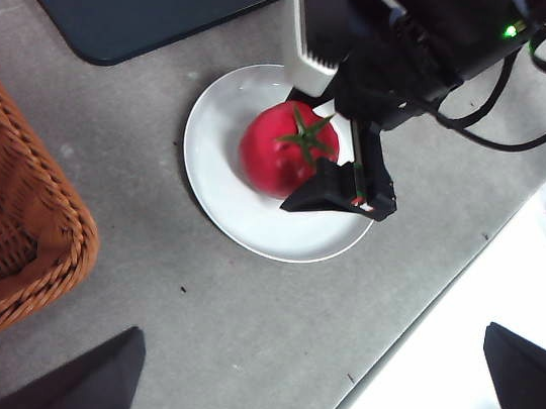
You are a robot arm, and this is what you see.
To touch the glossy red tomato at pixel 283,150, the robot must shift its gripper 27 millimeters left, 1 millimeter up and 254 millimeters forward.
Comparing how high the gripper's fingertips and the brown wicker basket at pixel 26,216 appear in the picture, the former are lower.
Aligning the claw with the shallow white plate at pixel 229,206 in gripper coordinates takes 75 millimeters left and 49 millimeters down.
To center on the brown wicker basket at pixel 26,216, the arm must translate left.
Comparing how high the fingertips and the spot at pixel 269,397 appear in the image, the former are higher.
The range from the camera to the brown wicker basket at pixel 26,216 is 311 millimeters.
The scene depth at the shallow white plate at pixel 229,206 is 388 millimeters.
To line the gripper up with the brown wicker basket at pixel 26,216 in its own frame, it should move 196 millimeters left and 32 millimeters down.
